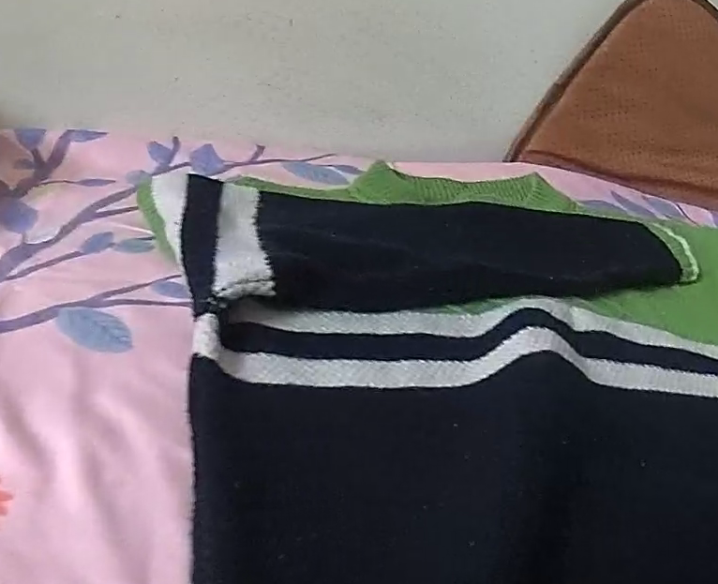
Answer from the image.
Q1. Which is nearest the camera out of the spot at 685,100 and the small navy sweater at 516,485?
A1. The small navy sweater.

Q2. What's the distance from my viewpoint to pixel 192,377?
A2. 10.6 inches.

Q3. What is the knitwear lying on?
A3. It is lying on a pink sheet patterned with leafy branches.

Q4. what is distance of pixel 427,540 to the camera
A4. 8.4 inches.

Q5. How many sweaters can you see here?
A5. One sweater

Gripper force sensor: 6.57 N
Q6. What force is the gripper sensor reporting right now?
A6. 6.57 N

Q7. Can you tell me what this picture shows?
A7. A navy, white and green knitted sweater with one sleeve folded across it lies on pink fabric with a leafy branch print, near a brown object against a pale wall.

